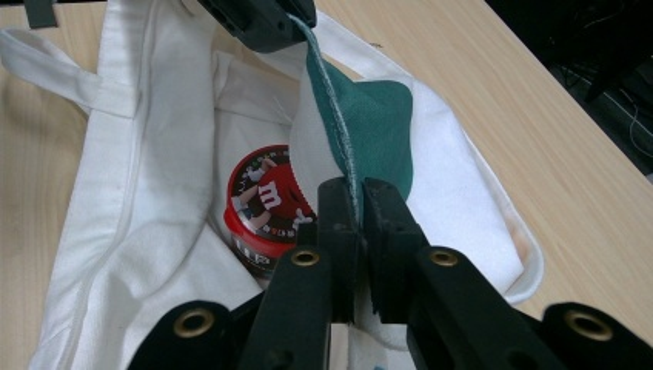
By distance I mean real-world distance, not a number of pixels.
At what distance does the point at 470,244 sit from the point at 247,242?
125 mm

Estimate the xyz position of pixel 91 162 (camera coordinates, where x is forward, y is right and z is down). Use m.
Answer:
(0.214, -0.151, -0.014)

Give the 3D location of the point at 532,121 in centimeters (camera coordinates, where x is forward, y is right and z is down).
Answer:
(37.4, 23.2, -7.2)

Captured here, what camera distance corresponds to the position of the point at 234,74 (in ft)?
0.916

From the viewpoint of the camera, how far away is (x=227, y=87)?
28.3cm

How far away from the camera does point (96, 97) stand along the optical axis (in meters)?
0.230

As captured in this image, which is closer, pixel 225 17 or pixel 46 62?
pixel 225 17

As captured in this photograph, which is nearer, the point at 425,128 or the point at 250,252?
the point at 250,252

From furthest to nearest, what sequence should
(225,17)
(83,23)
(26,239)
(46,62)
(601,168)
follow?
(601,168), (83,23), (46,62), (26,239), (225,17)

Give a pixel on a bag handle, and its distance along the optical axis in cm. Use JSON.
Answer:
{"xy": [48, 65], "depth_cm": 23.9}

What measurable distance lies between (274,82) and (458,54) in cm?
25.0

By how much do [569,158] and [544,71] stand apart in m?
0.137

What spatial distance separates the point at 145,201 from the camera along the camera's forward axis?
0.217m

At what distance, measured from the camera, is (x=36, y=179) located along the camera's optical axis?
0.773 ft

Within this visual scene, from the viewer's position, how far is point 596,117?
4.736ft

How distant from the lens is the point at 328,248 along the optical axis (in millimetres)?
76

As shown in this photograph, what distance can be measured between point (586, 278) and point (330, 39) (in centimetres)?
29.4

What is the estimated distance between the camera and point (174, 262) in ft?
0.662
